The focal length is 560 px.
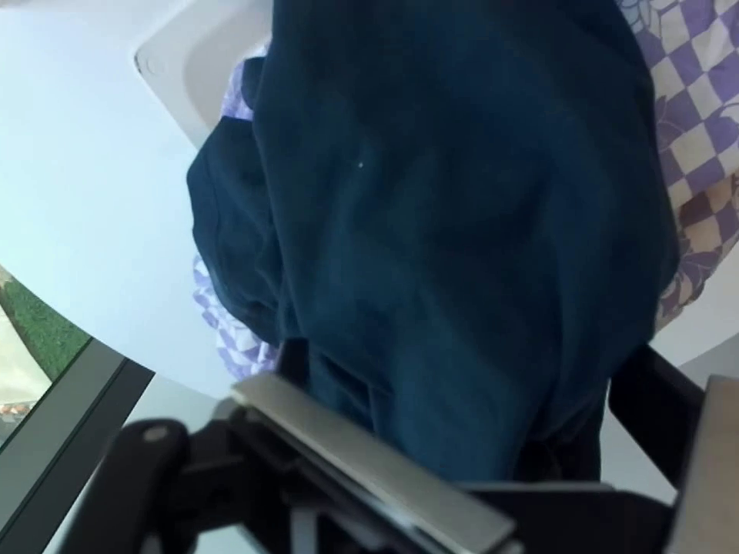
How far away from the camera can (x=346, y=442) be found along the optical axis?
9.7cm

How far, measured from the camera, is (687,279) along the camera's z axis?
0.888 feet

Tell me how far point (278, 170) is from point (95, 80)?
1.367 feet

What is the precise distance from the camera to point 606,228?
16.3cm

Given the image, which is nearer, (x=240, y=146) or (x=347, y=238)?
(x=347, y=238)

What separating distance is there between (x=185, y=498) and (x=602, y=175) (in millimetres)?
138

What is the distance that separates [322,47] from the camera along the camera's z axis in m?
0.20

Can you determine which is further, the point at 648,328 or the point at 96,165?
the point at 96,165

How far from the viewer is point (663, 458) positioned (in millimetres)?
137

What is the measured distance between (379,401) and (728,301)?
48.9 centimetres

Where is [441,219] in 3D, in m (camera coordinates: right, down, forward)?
(0.023, -0.018, 0.180)

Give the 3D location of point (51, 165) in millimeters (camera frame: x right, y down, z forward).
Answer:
(-336, -117, 589)

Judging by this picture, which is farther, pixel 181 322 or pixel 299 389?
pixel 181 322

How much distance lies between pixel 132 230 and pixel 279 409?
0.58 meters

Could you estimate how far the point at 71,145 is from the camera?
56.9 centimetres

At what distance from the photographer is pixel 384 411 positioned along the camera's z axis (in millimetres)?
193

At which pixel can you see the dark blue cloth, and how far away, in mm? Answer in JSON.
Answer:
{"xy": [461, 231], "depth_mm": 180}

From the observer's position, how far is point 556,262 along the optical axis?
17.4 centimetres
